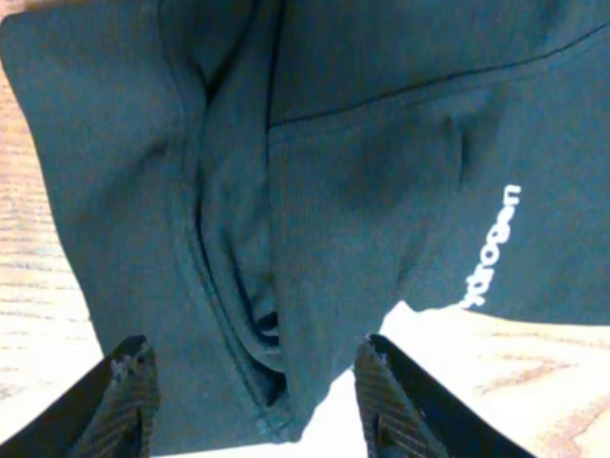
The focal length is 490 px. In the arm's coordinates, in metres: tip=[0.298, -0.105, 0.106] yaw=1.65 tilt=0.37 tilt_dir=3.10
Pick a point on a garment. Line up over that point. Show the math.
Garment: at (407, 112)
Going straight down, the gripper lands at: (243, 254)
Error right in the picture ~ 0.061 m
Error up in the picture ~ 0.054 m
Picture right, in the arm's axes = (cos(yaw), sin(yaw)) = (cos(1.65), sin(1.65)) = (-0.079, 0.997)
Picture up, in the arm's axes = (-sin(yaw), cos(yaw)) = (-0.997, -0.079)
Move = error right * picture right + error up * picture up = 0.061 * (-0.079, 0.997) + 0.054 * (-0.997, -0.079) = (-0.059, 0.057) m
New position = tip + move = (0.298, -0.105) + (-0.059, 0.057) = (0.239, -0.048) m
Distance to move = sqrt((-0.059)**2 + 0.057**2) = 0.082 m
Already lined up (within 0.02 m)? 0.082 >= 0.02, so no
